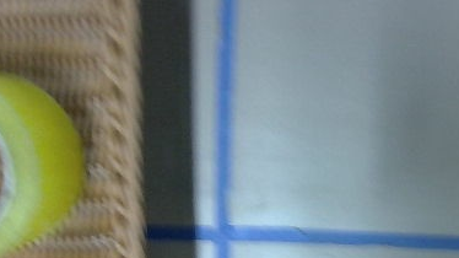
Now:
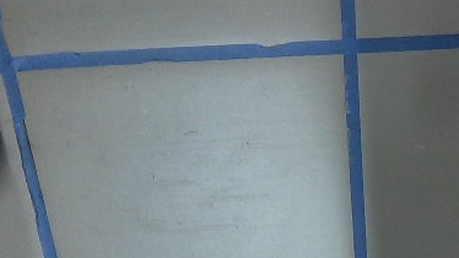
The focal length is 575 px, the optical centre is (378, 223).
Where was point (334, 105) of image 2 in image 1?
out of view
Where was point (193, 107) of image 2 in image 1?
out of view
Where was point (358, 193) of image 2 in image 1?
out of view
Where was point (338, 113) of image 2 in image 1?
out of view
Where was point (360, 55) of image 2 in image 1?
out of view
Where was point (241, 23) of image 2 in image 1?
out of view
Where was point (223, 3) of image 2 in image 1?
out of view
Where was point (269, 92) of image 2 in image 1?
out of view
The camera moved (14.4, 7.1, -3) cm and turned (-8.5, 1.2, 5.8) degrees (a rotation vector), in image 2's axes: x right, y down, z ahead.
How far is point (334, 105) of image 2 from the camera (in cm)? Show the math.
Match in image 1: out of view, so can't triangulate
Depth by eye ~ 40.8 cm
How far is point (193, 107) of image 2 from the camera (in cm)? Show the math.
Match in image 1: out of view, so can't triangulate
Depth by eye ~ 40.5 cm
